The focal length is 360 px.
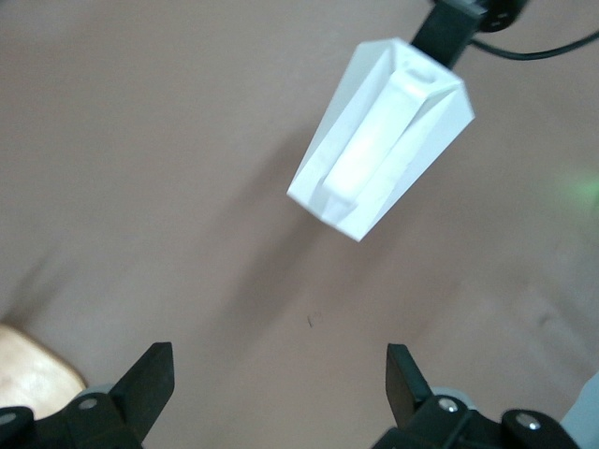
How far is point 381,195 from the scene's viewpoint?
26.6 cm

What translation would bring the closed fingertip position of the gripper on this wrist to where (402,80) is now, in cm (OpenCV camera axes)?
(7.8, -16.2, 7.9)

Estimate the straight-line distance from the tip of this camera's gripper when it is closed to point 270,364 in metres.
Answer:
0.46

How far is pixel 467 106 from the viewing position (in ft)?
0.85

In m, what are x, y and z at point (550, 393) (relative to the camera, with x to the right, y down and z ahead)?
(0.476, 0.316, 0.689)

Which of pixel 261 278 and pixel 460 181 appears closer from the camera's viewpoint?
pixel 261 278

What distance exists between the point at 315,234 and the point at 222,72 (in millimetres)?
299

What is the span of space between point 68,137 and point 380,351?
602 mm

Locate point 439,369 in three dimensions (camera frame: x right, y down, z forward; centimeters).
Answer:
(24.5, 25.3, 64.5)

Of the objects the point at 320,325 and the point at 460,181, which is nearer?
the point at 320,325

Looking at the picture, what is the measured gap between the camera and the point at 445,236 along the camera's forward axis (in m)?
0.64

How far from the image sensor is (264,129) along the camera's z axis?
58.5cm

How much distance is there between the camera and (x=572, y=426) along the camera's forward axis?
698 millimetres

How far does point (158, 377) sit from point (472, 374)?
67.1 centimetres

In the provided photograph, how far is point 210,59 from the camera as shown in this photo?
0.57m

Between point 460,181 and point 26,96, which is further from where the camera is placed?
point 460,181

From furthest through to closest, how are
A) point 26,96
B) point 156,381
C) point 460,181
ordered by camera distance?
point 460,181
point 26,96
point 156,381

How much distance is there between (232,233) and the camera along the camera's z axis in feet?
1.90

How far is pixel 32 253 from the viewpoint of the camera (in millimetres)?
528

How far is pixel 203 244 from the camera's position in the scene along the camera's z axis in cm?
57.1

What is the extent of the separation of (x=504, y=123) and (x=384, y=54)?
1.702 feet

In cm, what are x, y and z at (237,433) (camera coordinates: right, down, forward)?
(-10.6, 33.2, 58.3)

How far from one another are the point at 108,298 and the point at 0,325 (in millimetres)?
148

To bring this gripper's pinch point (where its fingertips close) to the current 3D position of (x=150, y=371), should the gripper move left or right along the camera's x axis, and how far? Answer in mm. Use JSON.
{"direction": "left", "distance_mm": 44}

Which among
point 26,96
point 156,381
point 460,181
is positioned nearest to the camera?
point 156,381

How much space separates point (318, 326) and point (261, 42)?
0.47 m

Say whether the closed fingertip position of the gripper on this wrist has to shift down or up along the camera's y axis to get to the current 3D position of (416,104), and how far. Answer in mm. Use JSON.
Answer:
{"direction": "up", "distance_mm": 146}
